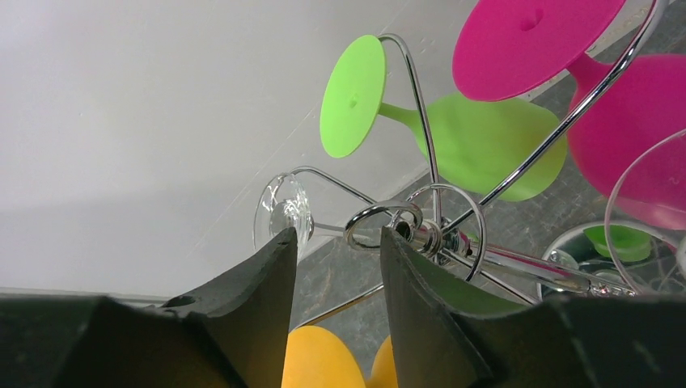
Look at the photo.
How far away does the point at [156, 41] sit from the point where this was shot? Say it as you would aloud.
thirty-five centimetres

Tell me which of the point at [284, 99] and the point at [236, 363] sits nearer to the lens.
the point at [236, 363]

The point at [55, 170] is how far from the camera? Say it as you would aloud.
forty-seven centimetres

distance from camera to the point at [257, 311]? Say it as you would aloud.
eight centimetres

